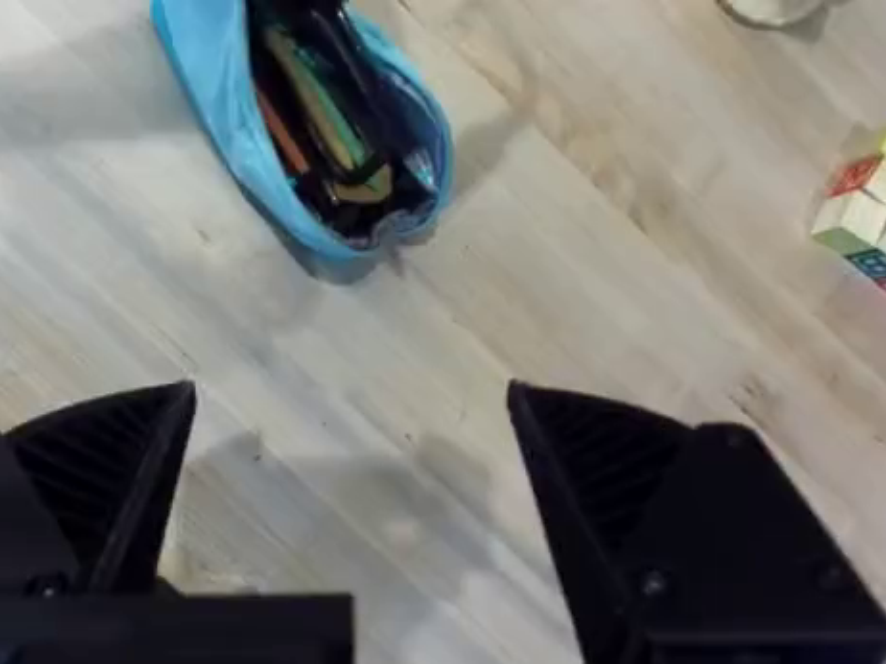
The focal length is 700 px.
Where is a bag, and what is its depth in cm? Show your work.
Pixel: (223, 142)
Edges: (222, 162), (396, 46)
Size in pixels = sqrt((396 - 222)^2 + (162 - 46)^2) = 209 px
True size ≈ 11.2 cm
Depth = focal length * true size / size in pixels = 700 * 11.2 / 209 = 37.5 cm
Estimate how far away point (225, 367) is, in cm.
44.0
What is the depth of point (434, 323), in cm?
46.1
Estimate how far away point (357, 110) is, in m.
0.436
